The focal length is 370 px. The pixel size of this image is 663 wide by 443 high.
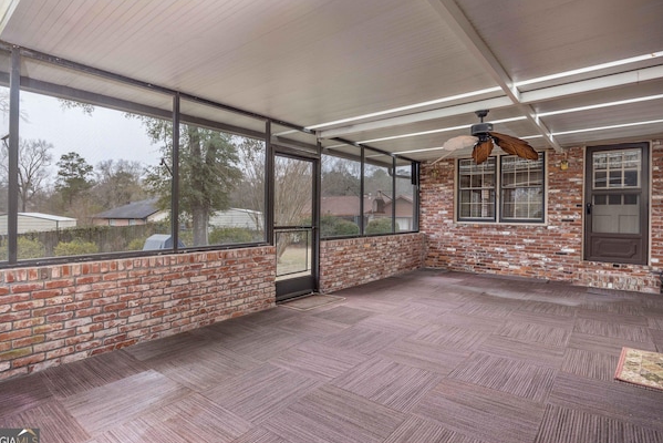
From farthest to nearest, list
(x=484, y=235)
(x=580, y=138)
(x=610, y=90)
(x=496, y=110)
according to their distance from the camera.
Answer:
(x=484, y=235)
(x=580, y=138)
(x=496, y=110)
(x=610, y=90)

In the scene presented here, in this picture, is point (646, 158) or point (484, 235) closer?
point (646, 158)

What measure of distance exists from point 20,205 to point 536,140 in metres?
6.98

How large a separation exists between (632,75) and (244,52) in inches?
133

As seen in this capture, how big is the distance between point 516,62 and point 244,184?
10.4 ft

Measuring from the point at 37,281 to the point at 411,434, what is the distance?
2978mm

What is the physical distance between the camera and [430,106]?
14.8ft

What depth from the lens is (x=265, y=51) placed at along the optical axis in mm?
2943

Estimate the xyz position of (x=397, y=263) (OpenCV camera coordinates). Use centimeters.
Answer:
(137, 86, 777)

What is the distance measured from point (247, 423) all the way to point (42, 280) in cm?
205

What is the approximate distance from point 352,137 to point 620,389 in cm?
460

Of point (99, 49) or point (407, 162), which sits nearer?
point (99, 49)

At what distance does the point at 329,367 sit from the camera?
3.13m

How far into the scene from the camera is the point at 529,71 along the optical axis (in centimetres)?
337

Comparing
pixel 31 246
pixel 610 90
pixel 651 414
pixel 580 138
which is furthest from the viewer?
pixel 580 138

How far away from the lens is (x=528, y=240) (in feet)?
24.6

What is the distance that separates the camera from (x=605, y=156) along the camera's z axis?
6788 mm

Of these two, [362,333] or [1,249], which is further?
[362,333]

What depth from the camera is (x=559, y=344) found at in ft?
12.3

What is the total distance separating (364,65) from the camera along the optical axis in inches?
127

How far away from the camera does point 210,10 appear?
7.68ft

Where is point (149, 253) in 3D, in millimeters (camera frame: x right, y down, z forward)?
(-1833, 318, 3723)

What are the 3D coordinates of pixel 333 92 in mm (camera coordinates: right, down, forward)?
(22, -1381, 3968)
